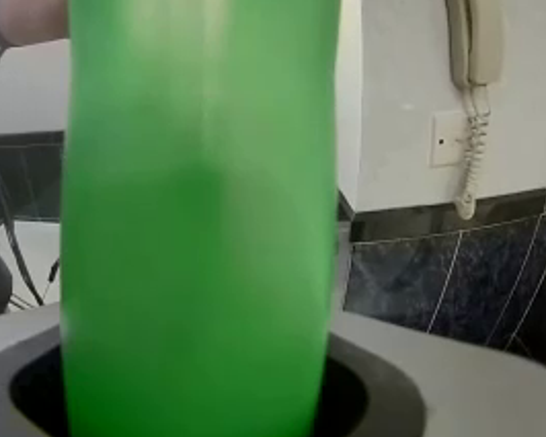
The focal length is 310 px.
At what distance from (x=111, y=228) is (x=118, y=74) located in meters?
0.028

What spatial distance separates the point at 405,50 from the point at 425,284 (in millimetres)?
475

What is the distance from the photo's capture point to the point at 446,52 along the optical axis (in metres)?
0.438

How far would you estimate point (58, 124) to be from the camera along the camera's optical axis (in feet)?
3.702

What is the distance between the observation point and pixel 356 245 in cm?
60.3

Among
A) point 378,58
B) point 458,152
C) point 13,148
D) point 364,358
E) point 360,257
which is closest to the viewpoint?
point 364,358

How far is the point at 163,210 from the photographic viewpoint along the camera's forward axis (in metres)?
0.050

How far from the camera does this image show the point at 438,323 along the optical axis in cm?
75.6

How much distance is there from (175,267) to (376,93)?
1.612ft

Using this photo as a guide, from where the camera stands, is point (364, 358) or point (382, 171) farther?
point (382, 171)

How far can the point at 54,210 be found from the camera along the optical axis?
1.340 m

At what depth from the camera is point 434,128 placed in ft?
1.632

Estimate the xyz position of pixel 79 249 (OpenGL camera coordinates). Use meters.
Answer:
(-0.036, -0.008, -0.052)

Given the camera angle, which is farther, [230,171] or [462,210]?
[462,210]

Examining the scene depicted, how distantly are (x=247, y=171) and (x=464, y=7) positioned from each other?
51.9cm

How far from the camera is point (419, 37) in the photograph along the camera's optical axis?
42.4 centimetres

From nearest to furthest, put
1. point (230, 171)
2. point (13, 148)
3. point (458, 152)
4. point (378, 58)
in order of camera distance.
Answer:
1. point (230, 171)
2. point (378, 58)
3. point (458, 152)
4. point (13, 148)

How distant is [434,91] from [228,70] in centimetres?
53.2

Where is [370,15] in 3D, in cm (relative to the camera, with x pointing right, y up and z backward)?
(16.2, 28.9, -40.2)

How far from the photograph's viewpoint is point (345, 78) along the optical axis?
513 millimetres

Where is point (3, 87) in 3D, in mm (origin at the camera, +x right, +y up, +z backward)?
(-1230, 543, -981)

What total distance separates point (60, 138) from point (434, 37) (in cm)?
143.9

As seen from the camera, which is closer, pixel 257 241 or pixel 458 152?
pixel 257 241
